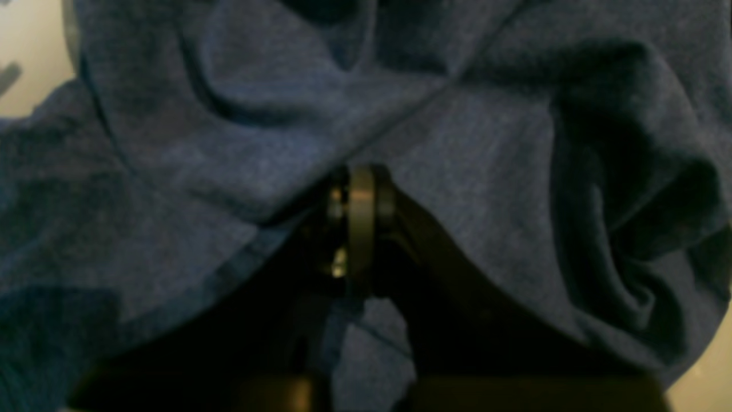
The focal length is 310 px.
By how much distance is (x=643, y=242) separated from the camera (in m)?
0.14

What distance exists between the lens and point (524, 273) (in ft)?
0.43

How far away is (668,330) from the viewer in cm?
14.3

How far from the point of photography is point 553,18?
0.402 feet

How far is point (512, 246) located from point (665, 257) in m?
0.08

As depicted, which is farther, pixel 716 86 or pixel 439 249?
pixel 716 86

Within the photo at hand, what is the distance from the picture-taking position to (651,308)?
0.14 meters

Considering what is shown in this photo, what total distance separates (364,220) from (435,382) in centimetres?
5.4

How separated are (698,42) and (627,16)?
4.0 cm

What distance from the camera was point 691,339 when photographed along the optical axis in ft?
0.47

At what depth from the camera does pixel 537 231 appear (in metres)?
0.13

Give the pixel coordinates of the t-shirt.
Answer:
(457, 143)

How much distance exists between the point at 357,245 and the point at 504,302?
0.04m

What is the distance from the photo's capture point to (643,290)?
141 millimetres

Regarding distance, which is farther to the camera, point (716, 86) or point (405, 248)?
point (716, 86)

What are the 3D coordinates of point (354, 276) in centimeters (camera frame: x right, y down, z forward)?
(-0.4, 2.1, 9.4)

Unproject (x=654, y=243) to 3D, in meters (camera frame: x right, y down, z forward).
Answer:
(0.130, 0.017, 0.140)

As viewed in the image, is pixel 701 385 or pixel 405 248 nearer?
pixel 405 248
